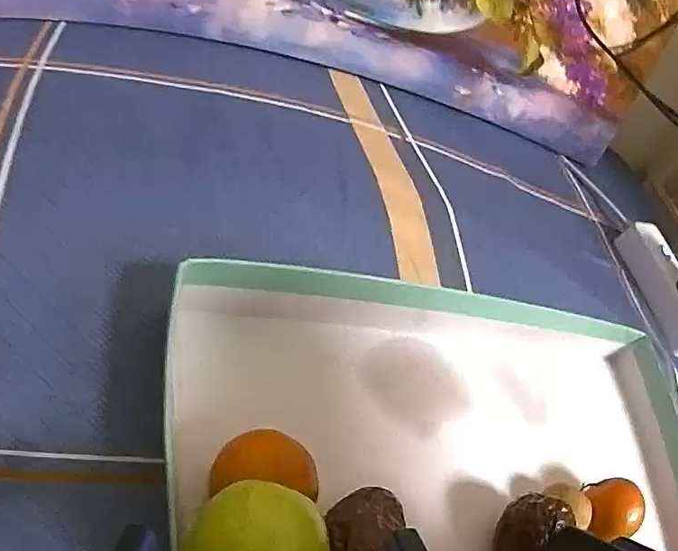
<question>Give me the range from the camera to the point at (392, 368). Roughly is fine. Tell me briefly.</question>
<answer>About 0.24 metres from the camera.</answer>
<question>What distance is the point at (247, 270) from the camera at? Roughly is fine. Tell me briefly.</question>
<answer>Somewhere near 0.20 metres.</answer>
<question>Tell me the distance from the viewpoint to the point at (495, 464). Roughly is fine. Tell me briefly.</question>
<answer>0.23 metres.</answer>
